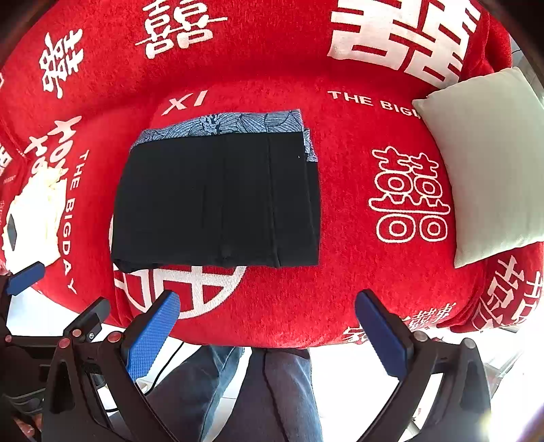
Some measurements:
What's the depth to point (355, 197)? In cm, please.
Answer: About 28.7 cm
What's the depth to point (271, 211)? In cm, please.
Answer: About 21.4 cm
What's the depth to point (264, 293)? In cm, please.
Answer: About 27.9 cm
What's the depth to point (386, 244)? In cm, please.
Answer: About 27.7 cm
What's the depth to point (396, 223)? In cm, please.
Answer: About 27.9 cm
